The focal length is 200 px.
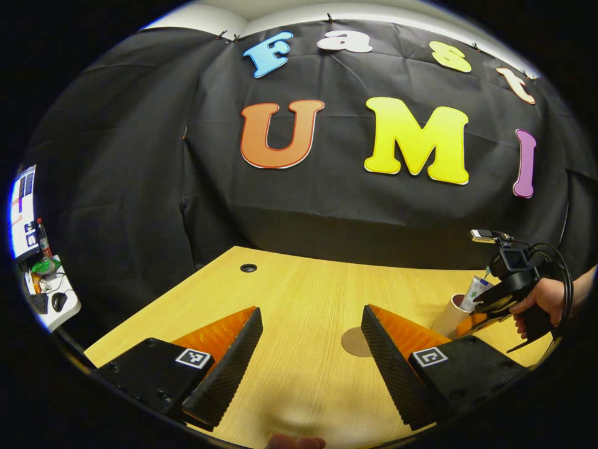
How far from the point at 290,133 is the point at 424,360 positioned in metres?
0.673

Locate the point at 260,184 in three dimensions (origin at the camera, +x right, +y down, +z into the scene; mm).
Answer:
(-125, -144, 606)

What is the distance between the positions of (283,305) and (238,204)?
1.325 ft

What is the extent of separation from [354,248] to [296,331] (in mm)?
352

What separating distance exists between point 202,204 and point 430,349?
0.720m

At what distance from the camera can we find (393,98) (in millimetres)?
465

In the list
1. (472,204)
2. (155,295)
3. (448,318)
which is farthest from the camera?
(155,295)

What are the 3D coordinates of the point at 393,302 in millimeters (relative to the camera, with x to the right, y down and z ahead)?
(206, 196, 369)

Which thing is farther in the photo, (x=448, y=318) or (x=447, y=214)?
(x=447, y=214)

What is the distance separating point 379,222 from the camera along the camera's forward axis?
0.537m

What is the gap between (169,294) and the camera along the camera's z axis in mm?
332

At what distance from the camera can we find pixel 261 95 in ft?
1.903

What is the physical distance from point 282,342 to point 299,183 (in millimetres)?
482

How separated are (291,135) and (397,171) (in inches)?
14.09

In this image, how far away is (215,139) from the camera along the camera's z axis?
59.4cm

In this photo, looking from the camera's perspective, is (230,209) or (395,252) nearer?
(395,252)

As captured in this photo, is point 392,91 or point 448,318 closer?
point 448,318

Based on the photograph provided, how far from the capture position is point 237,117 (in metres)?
0.601

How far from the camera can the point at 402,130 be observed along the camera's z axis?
48.6 centimetres

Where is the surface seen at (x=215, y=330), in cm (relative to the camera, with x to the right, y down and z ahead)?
(-5.4, 7.4, 9.9)

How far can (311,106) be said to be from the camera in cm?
55.1

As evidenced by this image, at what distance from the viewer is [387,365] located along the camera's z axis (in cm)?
7.0

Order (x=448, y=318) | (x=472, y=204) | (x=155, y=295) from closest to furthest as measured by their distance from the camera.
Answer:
(x=448, y=318) < (x=472, y=204) < (x=155, y=295)
